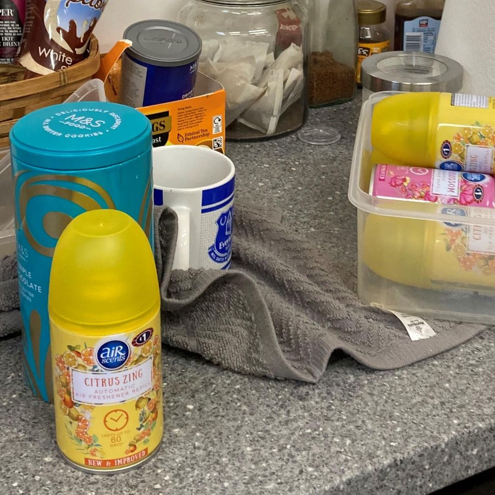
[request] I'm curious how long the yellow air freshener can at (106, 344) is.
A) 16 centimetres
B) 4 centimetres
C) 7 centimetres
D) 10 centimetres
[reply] A
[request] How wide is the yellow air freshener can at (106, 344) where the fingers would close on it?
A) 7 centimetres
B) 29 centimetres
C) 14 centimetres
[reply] A
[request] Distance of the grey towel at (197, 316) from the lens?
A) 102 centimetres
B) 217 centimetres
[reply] A
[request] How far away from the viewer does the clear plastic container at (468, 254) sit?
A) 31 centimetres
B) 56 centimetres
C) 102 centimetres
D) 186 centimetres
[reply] C
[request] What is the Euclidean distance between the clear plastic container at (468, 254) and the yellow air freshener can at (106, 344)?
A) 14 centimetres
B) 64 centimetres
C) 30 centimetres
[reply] C
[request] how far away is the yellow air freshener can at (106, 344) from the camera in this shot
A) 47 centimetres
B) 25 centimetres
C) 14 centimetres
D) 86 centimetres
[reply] D
